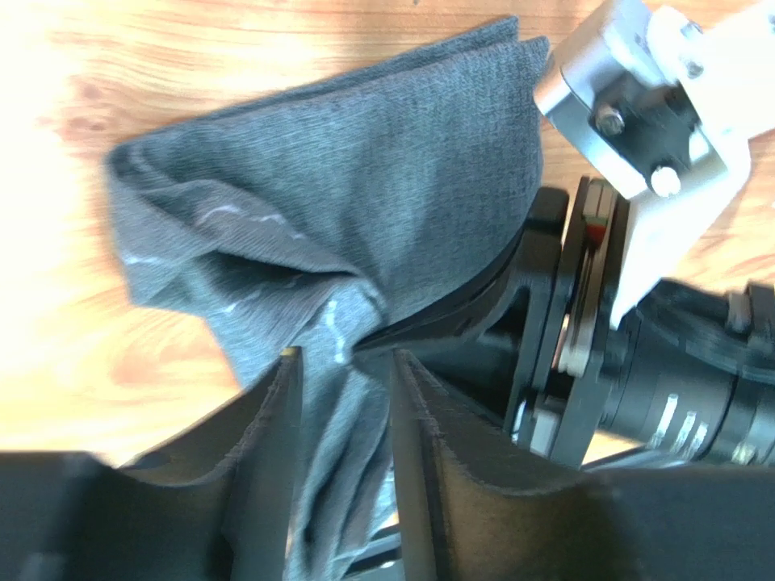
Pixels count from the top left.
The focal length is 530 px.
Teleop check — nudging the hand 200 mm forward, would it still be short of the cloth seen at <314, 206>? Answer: No
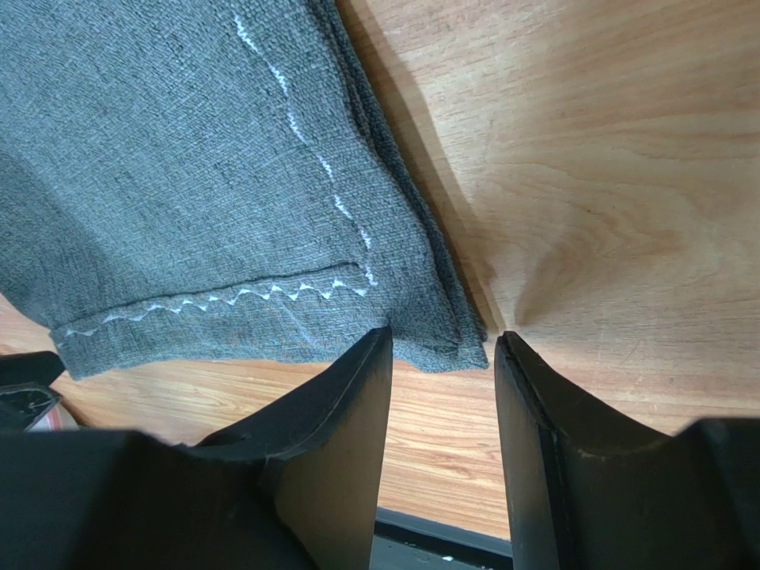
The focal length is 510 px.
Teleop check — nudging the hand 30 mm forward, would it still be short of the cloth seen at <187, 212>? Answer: Yes
